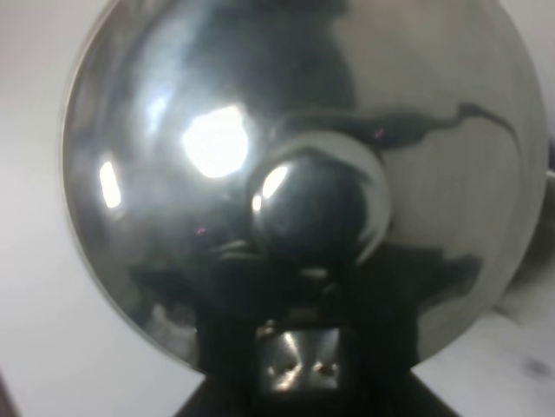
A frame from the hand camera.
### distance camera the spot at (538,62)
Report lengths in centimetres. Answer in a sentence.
Looking through the camera, the spot at (538,62) is about 25.0 cm away.

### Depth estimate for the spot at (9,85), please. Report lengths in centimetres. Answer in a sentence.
From where the picture was taken, the spot at (9,85) is about 23.8 cm away.

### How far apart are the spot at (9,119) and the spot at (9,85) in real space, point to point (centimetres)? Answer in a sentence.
Going straight from the spot at (9,119) to the spot at (9,85) covers 1.5 cm.

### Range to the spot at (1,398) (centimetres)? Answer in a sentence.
The range from the camera to the spot at (1,398) is 25.7 cm.

